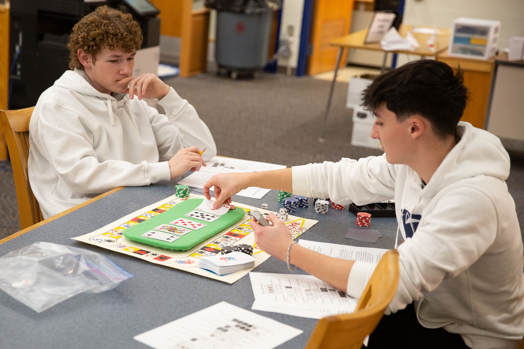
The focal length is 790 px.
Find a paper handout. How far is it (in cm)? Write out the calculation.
Location: (299, 296)
Endpoints: (252, 288), (356, 304)
Apparent size = sqrt((356 - 252)^2 + (304 - 288)^2) = 105 px
True size: about 23.1 cm
Distance = focal length * true size / apparent size = 790 * 23.1 / 105 = 173.8 cm
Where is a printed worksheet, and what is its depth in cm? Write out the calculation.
Location: (230, 168)
Endpoints: (180, 180), (284, 168)
Apparent size = sqrt((284 - 180)^2 + (180 - 168)^2) = 105 px
True size: about 32.6 cm
Distance = focal length * true size / apparent size = 790 * 32.6 / 105 = 245.3 cm
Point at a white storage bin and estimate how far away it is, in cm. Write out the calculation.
Location: (473, 38)
Endpoints: (449, 41), (498, 35)
Apparent size = sqrt((498 - 449)^2 + (41 - 35)^2) = 49 px
True size: about 28.7 cm
Distance = focal length * true size / apparent size = 790 * 28.7 / 49 = 462.7 cm
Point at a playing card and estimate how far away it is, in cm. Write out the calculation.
Location: (160, 236)
Endpoints: (142, 234), (179, 237)
Apparent size = sqrt((179 - 142)^2 + (237 - 234)^2) = 37 px
True size: about 8.8 cm
Distance = focal length * true size / apparent size = 790 * 8.8 / 37 = 187.9 cm
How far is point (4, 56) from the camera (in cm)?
380.3
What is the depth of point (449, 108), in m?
1.756
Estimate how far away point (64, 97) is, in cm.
227.3
